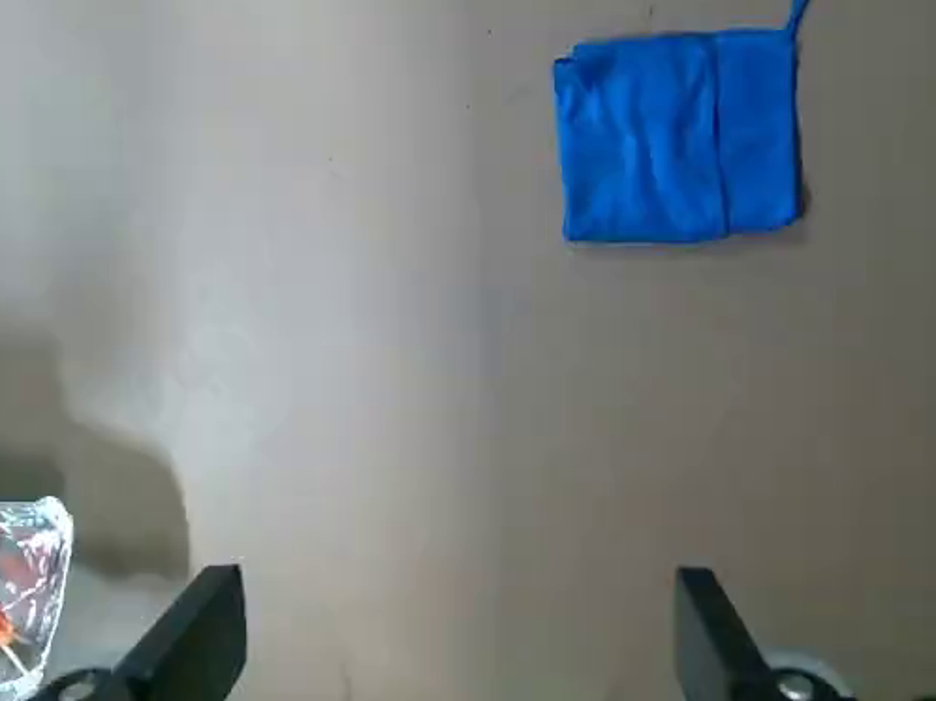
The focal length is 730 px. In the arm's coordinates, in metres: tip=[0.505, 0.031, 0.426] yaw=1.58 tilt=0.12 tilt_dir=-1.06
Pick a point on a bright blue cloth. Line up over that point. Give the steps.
Bright blue cloth: pixel (675, 123)
Going straight down, the gripper lands at: (551, 295)
Offset right in the picture ≈ 0.089 m
Offset up in the picture ≈ 0.128 m
Picture right, in the arm's axes = (cos(yaw), sin(yaw)) = (cos(1.58), sin(1.58)) = (-0.009, 1.000)
Picture up, in the arm's axes = (-sin(yaw), cos(yaw)) = (-1.000, -0.009)
Move = offset right × picture right + offset up × picture up = 0.089 × (-0.009, 1.000) + 0.128 × (-1.000, -0.009) = (-0.129, 0.088) m
Target = tip + move = (0.505, 0.031) + (-0.129, 0.088) = (0.376, 0.119) m
Length of the move = √((-0.129)² + 0.088²) = 0.156 m
Already lined up (within 0.02 m)? 0.156 ≥ 0.02, so no
